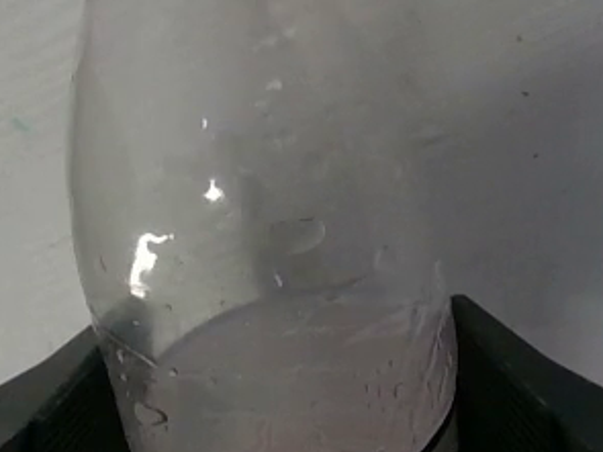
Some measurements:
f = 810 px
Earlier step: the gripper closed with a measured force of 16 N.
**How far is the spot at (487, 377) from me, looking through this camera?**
111 millimetres

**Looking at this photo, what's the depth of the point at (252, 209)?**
99 millimetres

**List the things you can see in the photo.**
A clear, rounded plastic object, two dark gripper fingers and a pale grey surface with small dark specks.

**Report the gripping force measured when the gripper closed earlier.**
16 N

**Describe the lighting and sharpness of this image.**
Dim, slightly blurry, with bright glints

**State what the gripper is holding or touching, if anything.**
It appears to be holding a clear, bottle-like plastic object between its fingers.

